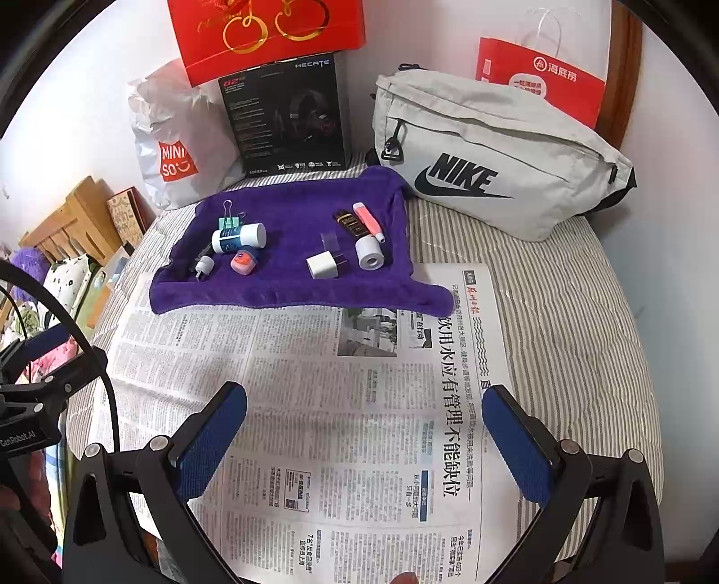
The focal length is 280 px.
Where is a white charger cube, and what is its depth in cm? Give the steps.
Location: (321, 265)
Endpoints: (309, 271), (336, 262)
Size in the image = sqrt((336 - 309)^2 + (271 - 262)^2) = 28 px
Real size: about 3.2 cm
Depth = focal length * real size / size in the image = 280 * 3.2 / 28 = 32.0 cm
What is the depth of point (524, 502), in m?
0.18
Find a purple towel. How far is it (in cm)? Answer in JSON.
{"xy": [287, 292], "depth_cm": 29.7}
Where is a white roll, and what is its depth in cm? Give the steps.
Location: (370, 253)
Endpoints: (366, 236), (373, 270)
Size in the image = sqrt((373 - 366)^2 + (270 - 236)^2) = 35 px
Real size: about 4.2 cm
Depth = focal length * real size / size in the image = 280 * 4.2 / 35 = 33.6 cm
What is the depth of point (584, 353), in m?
0.26
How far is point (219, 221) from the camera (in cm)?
40.9
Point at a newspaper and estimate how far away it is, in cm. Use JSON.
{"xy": [314, 404], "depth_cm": 24.9}
